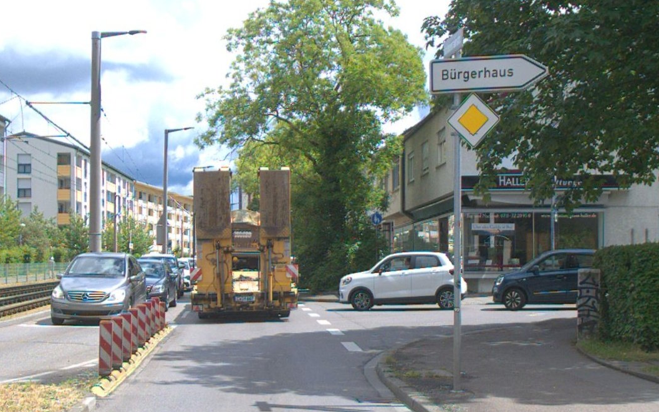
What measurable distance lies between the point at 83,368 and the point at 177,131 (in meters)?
54.6

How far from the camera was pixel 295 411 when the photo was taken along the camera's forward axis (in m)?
10.1

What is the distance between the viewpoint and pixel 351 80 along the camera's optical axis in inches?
1486

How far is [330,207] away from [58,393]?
31.3 metres

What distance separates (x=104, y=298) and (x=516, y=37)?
431 inches

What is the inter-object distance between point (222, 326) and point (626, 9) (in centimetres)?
1201

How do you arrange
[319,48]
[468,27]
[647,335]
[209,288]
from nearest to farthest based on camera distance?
[647,335] → [468,27] → [209,288] → [319,48]

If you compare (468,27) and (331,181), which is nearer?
(468,27)

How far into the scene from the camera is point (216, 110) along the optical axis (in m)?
43.2

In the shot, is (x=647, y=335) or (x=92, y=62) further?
(x=92, y=62)

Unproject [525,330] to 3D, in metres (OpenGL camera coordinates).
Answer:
(3.69, -2.24, -19.16)

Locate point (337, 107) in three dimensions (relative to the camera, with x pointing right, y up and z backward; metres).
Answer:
(0.30, 3.59, -38.82)

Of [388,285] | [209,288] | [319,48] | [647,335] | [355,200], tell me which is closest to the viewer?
[647,335]

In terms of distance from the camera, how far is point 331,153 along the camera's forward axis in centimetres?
4053

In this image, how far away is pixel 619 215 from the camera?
118ft

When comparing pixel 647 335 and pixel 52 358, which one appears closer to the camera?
pixel 647 335

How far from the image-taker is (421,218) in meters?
44.4

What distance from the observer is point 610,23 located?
13953 mm

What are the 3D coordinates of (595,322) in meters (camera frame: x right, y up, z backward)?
(4.01, -1.69, -15.46)

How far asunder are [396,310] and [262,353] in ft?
41.4

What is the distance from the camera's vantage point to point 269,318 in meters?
24.9

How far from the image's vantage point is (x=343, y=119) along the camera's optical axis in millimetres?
37143

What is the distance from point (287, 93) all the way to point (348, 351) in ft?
69.6
